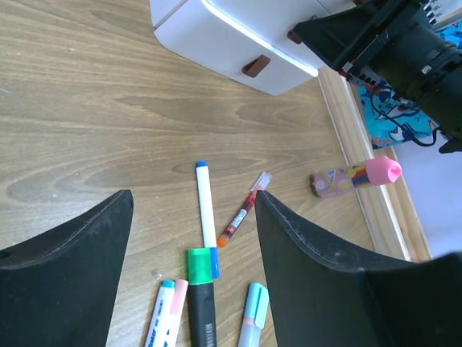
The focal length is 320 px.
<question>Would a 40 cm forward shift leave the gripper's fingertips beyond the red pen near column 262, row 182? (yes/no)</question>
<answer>yes</answer>
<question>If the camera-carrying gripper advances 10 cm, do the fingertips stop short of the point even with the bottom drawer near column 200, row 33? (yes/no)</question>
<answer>yes</answer>
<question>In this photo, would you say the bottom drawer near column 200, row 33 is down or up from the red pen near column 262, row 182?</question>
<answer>up</answer>
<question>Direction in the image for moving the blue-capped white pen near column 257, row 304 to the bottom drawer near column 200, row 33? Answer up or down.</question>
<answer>up</answer>
